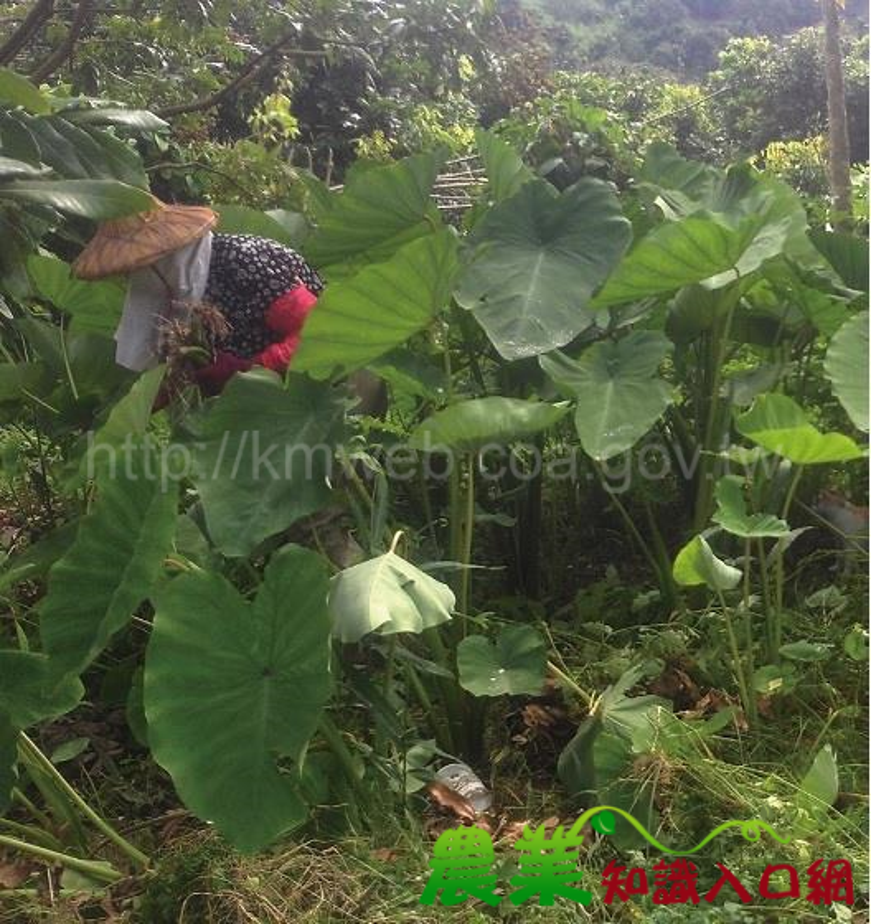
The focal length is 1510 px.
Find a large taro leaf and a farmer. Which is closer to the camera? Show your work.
Large taro leaf: pixel (238, 692), depth ≈ 293.3 cm
Farmer: pixel (202, 291), depth ≈ 369.4 cm
Comparison: 293.3 < 369.4
Closer to the camera: large taro leaf
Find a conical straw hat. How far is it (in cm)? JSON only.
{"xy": [142, 238], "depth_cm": 354.3}
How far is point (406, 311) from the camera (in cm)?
318.0
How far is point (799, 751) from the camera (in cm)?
349.2
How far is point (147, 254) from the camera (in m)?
3.523
